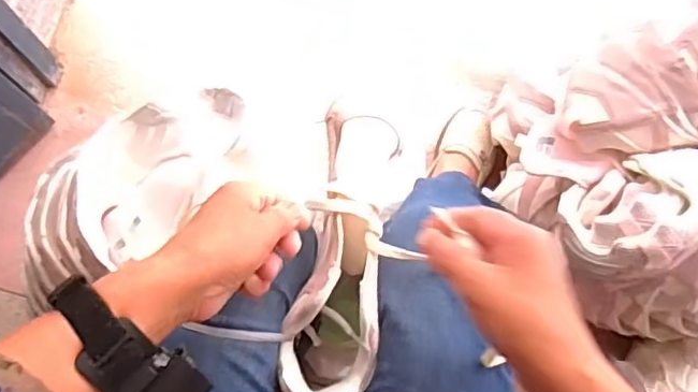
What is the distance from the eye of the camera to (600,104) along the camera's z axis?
27.77 inches

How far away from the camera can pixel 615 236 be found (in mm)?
669

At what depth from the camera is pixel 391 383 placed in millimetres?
462

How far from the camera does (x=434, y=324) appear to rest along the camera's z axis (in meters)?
0.463

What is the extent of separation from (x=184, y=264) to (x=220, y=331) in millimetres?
121

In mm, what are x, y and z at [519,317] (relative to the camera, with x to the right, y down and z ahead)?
(91, 65, 340)

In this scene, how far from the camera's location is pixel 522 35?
3.705 ft

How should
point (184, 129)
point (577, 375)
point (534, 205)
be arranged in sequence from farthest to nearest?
1. point (534, 205)
2. point (184, 129)
3. point (577, 375)

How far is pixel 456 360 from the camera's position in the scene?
45.5 centimetres

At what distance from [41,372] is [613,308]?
71.2 cm

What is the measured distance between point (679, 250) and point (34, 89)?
90.8 cm

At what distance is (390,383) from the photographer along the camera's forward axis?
0.463m

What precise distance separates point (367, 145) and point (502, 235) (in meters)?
0.156

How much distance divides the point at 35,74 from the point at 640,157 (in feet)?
2.786

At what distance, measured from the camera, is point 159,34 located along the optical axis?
1.057 metres

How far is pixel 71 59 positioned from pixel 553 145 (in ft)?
2.481

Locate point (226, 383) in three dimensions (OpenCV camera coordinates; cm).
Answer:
(-8.7, 13.3, 44.2)

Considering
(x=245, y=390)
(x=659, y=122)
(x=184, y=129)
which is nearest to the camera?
(x=245, y=390)

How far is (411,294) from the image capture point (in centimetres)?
47.4

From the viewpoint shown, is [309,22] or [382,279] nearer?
[382,279]

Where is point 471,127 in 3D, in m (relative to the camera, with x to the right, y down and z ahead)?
(0.182, -0.102, 0.943)

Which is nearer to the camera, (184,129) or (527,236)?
(527,236)

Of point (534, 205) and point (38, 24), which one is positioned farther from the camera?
point (38, 24)
